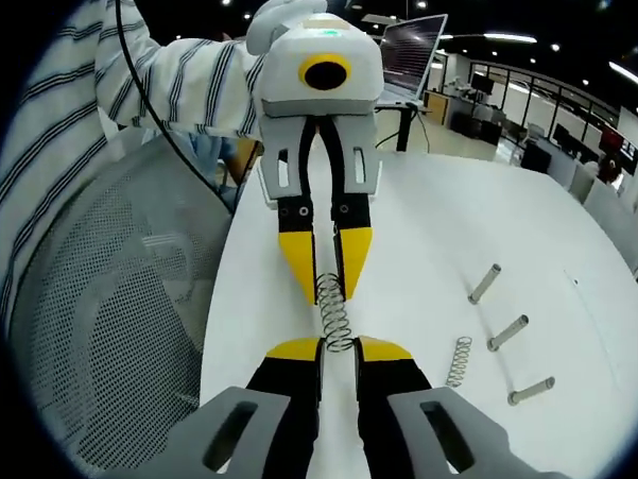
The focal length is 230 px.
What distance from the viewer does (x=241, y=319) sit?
212 mm

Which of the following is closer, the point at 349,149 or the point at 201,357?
the point at 349,149

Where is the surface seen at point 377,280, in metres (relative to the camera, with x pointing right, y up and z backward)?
(0.065, -0.047, -0.244)

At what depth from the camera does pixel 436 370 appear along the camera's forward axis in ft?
0.53

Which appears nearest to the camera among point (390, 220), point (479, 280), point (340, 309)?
point (340, 309)

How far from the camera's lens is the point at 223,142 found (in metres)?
0.77

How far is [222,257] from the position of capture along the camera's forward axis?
27.5cm

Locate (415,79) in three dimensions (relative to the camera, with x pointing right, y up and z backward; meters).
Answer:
(0.206, 0.358, -0.371)

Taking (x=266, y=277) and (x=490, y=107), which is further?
(x=490, y=107)

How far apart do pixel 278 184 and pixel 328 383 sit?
163 millimetres

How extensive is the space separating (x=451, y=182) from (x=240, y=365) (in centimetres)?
50.6

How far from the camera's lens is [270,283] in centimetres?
24.6

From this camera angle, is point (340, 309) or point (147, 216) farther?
point (147, 216)

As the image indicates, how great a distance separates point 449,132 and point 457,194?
4513 mm

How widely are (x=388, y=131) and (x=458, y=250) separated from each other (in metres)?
3.16

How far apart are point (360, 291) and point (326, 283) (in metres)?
0.10

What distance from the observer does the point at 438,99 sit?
145.62 inches

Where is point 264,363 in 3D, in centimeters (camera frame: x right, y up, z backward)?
(-2.2, -4.9, -7.7)

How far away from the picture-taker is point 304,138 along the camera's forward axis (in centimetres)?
14.3

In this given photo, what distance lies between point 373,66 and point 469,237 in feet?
0.99

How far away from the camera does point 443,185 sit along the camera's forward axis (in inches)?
16.20

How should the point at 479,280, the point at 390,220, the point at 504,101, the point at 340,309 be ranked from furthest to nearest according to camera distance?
the point at 504,101 > the point at 390,220 > the point at 479,280 > the point at 340,309

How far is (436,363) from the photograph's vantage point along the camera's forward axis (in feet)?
0.55
